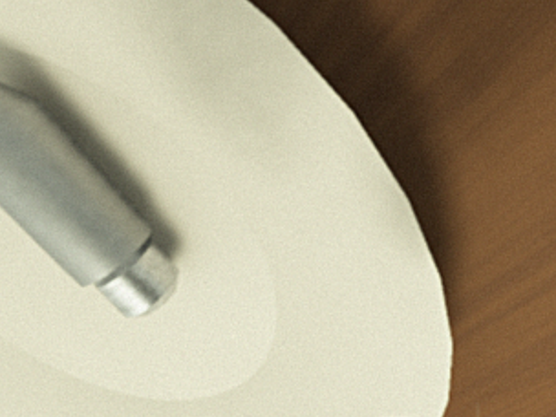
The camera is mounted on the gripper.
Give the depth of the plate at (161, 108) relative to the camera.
Depth: 12 cm.
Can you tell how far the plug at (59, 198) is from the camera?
It's roughly 13 cm from the lens.
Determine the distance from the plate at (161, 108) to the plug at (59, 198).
~3 cm
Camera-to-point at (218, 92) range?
11 cm, roughly.
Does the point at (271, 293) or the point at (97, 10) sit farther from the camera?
My answer is the point at (271, 293).
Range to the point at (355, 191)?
Looks like 11 cm.
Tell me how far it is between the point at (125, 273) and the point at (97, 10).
Somewhere around 5 cm.
